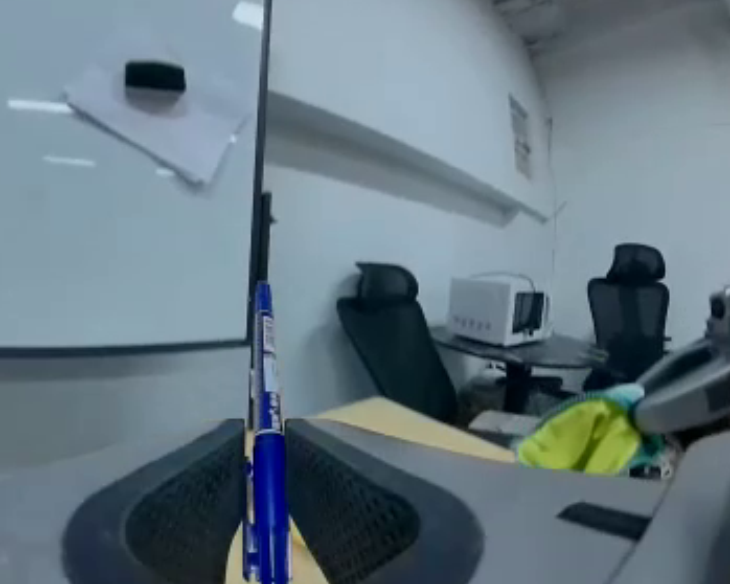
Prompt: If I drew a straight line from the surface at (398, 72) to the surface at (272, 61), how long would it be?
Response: 60.5 centimetres

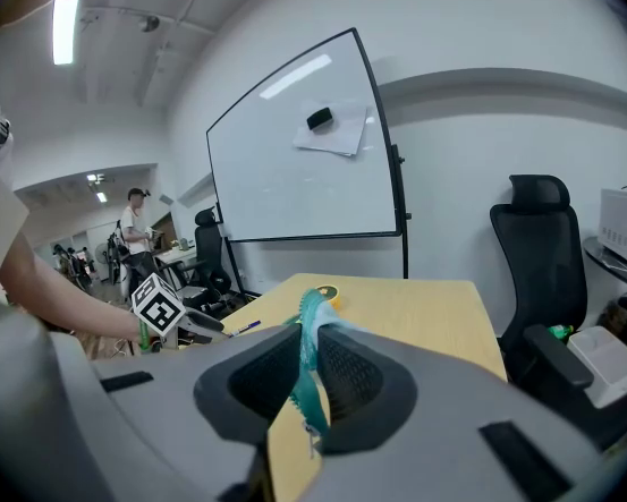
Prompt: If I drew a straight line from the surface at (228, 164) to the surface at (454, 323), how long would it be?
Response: 128.4 centimetres

